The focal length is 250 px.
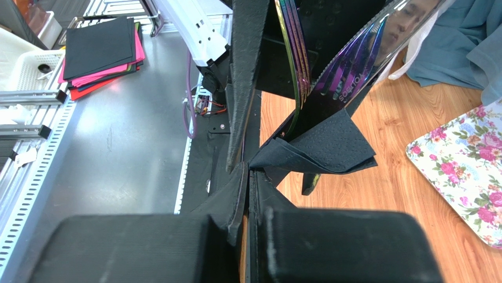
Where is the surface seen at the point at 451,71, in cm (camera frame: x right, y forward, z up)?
(45.9, 56.2, 15.4)

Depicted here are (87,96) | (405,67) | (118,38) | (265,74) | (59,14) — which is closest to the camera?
(265,74)

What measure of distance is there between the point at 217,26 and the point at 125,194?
0.530 m

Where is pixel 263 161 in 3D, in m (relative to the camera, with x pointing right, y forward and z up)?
(0.009, 0.132, -0.011)

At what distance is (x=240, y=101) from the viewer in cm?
15.0

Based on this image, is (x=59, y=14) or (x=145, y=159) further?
(x=59, y=14)

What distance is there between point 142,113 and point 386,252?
68.1cm

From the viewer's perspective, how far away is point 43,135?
0.644 m

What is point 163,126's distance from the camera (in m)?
0.616

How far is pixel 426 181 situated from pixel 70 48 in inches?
39.26

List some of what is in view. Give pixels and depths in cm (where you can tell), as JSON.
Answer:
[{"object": "shiny knife blade", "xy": [359, 64], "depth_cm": 13.3}, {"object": "fork", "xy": [293, 48]}, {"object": "napkin", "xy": [320, 150], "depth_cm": 12.9}]

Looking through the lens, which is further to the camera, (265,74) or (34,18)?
(34,18)

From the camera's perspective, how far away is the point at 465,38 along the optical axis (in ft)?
1.911

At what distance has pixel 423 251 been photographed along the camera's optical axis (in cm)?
3.1

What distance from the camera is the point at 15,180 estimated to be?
60.3cm

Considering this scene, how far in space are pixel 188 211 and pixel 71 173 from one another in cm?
31.5

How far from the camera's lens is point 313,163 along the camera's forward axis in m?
0.127

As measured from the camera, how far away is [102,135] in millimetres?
630
